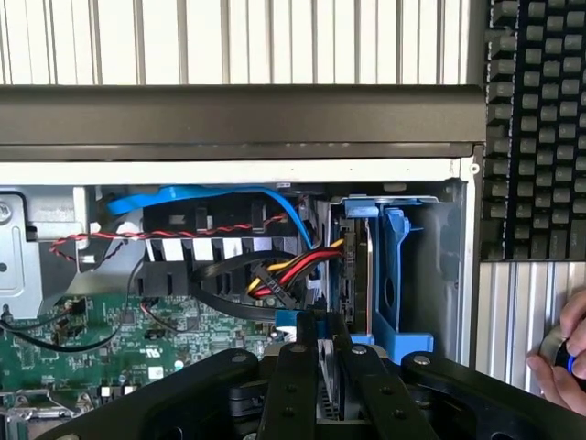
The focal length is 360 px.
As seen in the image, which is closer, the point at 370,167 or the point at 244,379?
the point at 244,379

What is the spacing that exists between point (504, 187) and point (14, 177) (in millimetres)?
354

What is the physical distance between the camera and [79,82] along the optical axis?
33.1 centimetres

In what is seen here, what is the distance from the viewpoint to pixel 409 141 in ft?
0.57

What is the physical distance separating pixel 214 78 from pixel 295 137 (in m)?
0.21

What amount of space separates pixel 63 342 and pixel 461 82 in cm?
44.8

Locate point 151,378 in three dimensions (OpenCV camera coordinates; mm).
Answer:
(-133, 146, 338)

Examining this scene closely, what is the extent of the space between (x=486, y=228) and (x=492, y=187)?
0.04m

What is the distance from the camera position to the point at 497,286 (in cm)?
36.5

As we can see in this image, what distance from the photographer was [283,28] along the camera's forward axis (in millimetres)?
337

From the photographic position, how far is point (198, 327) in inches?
13.20

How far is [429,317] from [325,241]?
87 mm

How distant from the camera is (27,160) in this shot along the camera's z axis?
169 millimetres

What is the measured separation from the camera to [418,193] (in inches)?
7.51

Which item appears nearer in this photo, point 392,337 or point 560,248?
point 392,337

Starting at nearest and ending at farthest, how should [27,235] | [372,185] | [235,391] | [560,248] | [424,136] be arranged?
[235,391], [424,136], [372,185], [27,235], [560,248]

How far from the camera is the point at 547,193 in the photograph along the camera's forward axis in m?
0.32

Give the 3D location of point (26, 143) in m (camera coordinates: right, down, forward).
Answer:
(-0.125, -0.038, 0.167)

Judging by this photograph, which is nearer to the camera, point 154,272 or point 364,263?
point 364,263

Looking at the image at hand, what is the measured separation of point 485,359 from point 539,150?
215mm

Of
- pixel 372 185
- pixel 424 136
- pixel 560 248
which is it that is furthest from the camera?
pixel 560 248

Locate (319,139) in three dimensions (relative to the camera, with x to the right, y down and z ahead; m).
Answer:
(0.013, -0.040, 0.171)

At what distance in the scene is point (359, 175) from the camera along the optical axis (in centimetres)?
17.5
